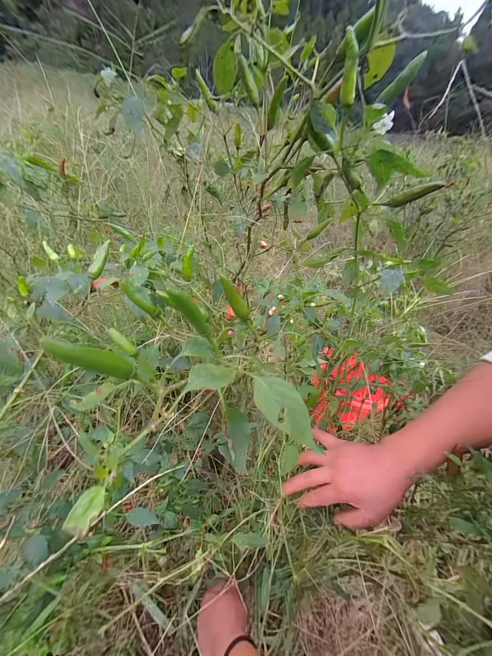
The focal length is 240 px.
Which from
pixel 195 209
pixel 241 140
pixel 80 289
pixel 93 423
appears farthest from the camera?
pixel 195 209

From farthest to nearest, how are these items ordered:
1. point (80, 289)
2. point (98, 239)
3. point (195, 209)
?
point (195, 209), point (98, 239), point (80, 289)

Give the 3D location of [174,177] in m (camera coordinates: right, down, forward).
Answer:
(-0.147, -0.309, 0.497)

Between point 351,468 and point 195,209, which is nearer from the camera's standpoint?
point 351,468

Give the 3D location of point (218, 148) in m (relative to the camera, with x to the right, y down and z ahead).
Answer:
(-0.044, -0.282, 0.381)

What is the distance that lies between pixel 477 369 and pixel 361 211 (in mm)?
266

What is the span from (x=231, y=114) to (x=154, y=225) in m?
0.374

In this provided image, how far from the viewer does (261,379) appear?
0.125 m

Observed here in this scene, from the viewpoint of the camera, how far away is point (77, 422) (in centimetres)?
40.9

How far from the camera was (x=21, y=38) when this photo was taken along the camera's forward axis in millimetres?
489

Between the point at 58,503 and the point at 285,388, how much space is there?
381 millimetres

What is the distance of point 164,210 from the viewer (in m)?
0.570

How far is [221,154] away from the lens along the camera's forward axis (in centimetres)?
39.1

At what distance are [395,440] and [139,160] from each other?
2.062ft

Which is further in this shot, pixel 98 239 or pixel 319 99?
pixel 98 239

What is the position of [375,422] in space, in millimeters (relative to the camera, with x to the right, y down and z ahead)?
(203, 149, 380)

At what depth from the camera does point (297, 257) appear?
0.431m

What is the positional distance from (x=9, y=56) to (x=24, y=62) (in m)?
0.048

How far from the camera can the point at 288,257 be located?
1.449 ft

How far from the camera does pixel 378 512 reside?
0.285 m

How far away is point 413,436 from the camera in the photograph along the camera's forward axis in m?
0.305

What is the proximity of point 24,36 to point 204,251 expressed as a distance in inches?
20.66

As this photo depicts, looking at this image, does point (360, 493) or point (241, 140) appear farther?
point (241, 140)
